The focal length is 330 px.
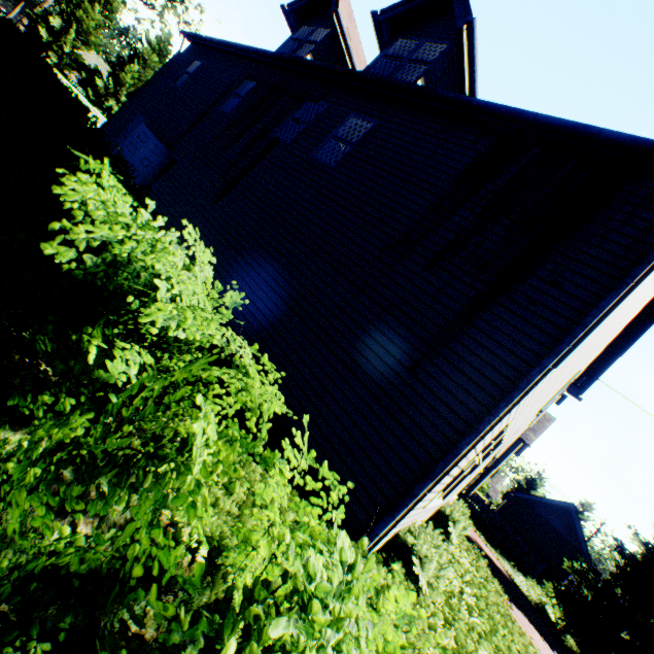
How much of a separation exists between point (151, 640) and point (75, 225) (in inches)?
109

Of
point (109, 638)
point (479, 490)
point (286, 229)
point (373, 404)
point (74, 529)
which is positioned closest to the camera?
point (109, 638)

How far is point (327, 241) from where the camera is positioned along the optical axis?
692 cm

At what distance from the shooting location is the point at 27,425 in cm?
201

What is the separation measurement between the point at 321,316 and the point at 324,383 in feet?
4.27

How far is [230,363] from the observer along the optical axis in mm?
6065

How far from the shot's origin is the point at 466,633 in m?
5.07

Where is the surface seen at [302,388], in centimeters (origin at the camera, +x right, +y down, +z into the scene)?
(-43, 107, 572)

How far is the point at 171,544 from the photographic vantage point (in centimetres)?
150

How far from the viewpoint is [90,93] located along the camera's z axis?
33.2 meters

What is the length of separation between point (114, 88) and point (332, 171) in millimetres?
41481

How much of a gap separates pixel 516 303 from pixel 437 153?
12.1 feet

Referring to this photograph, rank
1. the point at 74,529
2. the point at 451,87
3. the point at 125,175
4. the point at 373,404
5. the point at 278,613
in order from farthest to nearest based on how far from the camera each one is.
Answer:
the point at 451,87
the point at 373,404
the point at 125,175
the point at 74,529
the point at 278,613

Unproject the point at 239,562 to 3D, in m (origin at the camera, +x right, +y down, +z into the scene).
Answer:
(-0.55, 1.48, 2.07)

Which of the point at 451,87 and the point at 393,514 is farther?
the point at 451,87

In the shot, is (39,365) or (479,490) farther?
(479,490)

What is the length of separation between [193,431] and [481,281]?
467 cm

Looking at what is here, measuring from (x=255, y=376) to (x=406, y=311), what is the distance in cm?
379

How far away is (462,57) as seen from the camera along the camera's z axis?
8090 millimetres

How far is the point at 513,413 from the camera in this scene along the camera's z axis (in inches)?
190

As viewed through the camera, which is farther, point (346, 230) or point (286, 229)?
point (286, 229)

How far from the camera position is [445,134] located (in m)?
6.84

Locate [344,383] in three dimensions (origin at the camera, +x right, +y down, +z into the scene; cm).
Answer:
(29, 94, 545)
